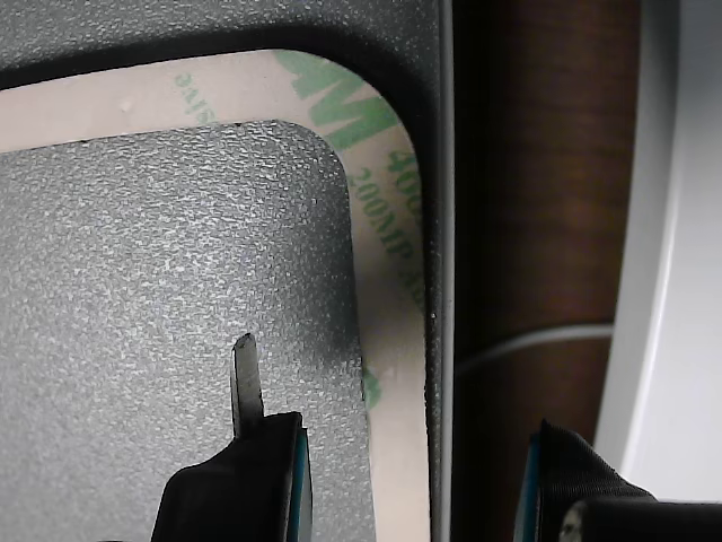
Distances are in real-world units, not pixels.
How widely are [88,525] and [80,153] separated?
9.2cm

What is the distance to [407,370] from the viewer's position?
0.447 ft

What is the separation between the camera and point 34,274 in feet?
0.438

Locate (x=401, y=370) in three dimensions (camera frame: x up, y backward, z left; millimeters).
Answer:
(-14, -136, -5)

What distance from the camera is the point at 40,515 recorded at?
16.5cm

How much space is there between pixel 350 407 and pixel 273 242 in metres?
0.036

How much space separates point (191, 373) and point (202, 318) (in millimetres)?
13

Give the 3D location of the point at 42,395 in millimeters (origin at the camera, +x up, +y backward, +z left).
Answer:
(-22, -147, 69)

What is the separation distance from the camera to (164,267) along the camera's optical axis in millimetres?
132

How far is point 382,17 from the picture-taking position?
0.360 ft

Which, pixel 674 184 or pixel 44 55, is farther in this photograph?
pixel 674 184

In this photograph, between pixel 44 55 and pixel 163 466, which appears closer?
pixel 44 55

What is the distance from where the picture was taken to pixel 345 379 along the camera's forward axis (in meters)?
0.142

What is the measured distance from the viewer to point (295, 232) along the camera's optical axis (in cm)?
12.7

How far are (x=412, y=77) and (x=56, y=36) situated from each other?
59mm

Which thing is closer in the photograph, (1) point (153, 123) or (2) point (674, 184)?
(1) point (153, 123)

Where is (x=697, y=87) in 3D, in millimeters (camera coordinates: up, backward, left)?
(45, -153, -72)

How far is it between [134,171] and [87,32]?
0.026 meters

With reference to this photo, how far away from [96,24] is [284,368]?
0.231ft

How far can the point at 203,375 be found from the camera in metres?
0.143

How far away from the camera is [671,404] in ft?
0.614
